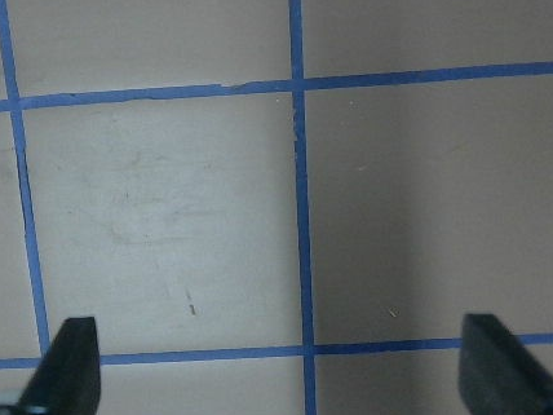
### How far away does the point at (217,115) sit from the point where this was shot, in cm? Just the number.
50.1

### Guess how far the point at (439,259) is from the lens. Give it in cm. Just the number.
53.7

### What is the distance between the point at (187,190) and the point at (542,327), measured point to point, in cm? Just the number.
33.4

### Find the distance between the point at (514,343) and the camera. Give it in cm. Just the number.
13.1

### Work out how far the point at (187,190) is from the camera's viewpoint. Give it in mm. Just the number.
515

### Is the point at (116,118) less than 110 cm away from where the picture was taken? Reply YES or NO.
YES

